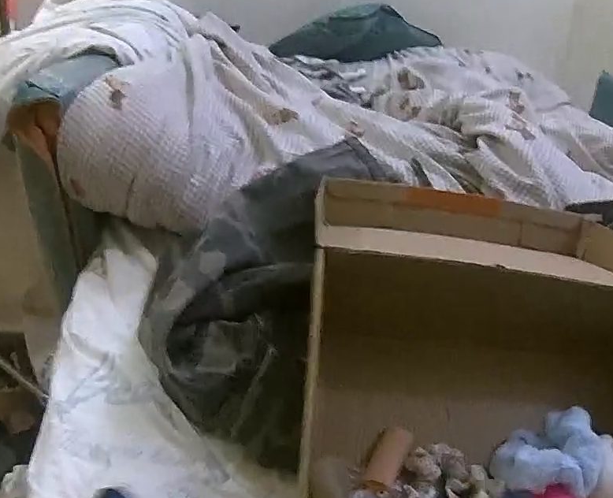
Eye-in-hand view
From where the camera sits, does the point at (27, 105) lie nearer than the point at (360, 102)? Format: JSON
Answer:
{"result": true}
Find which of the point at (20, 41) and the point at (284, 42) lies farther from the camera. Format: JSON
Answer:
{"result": "point at (284, 42)"}
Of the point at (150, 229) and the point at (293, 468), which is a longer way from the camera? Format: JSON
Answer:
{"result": "point at (150, 229)"}
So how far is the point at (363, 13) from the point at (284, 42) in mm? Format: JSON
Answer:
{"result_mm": 264}
